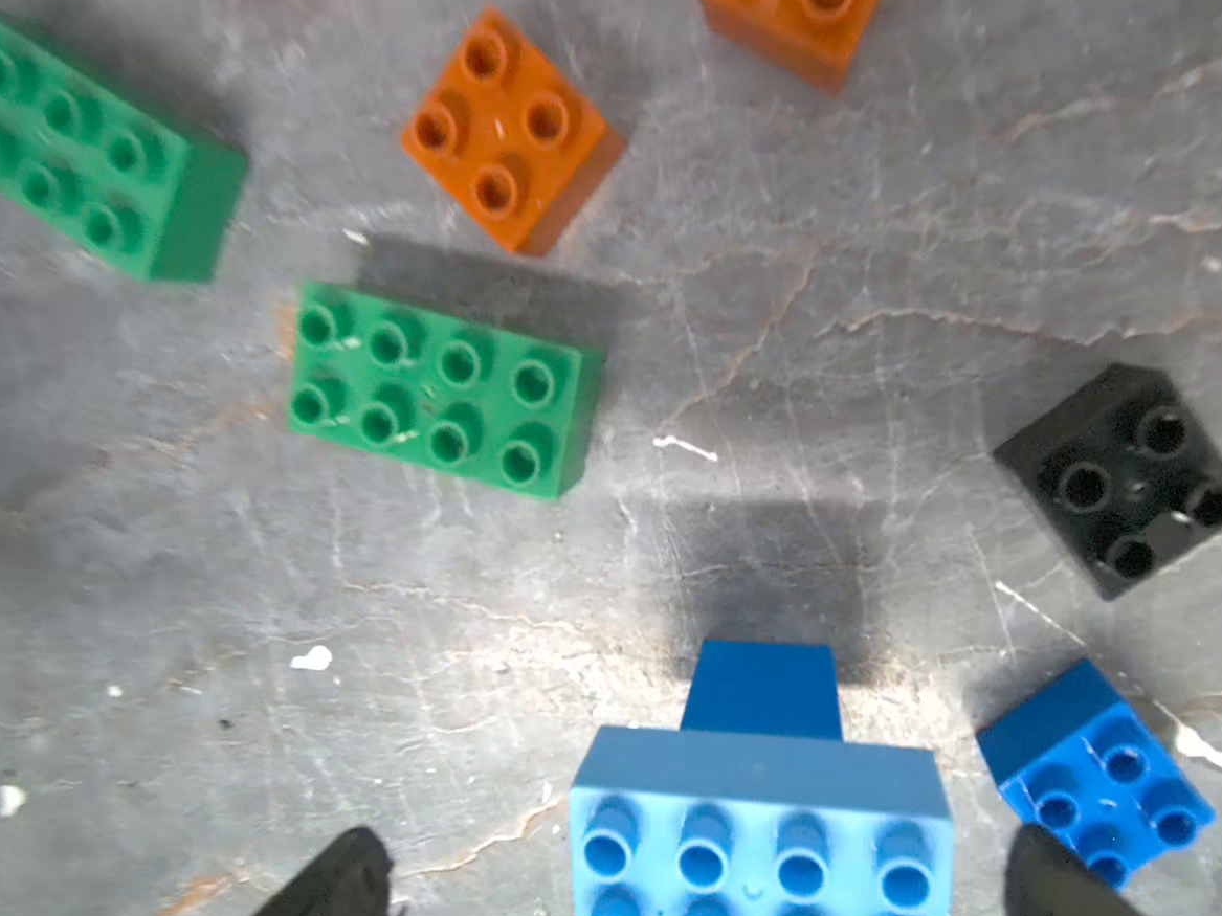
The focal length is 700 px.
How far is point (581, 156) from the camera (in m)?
0.139
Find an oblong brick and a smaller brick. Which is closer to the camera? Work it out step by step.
Oblong brick: at (756, 876), depth ≈ 12.1 cm
Smaller brick: at (759, 692), depth ≈ 15.2 cm
Depths: 12.1 < 15.2
Closer: oblong brick
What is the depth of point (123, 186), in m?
0.153
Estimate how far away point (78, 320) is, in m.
0.181
